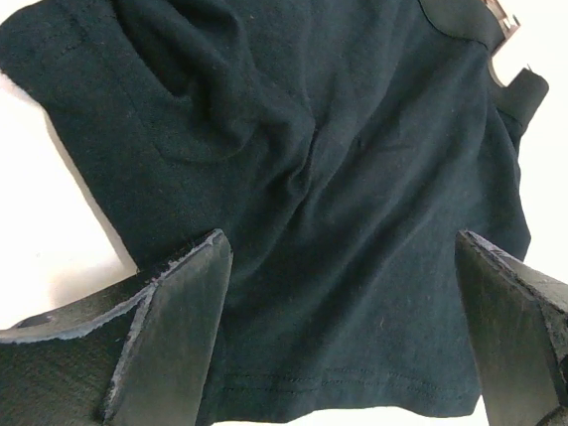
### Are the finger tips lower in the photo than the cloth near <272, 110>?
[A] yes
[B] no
A

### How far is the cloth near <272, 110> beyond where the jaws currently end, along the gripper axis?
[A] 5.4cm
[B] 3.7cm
B

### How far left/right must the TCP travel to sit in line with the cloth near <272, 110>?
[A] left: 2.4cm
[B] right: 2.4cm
A

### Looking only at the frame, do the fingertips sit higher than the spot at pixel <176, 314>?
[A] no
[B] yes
B

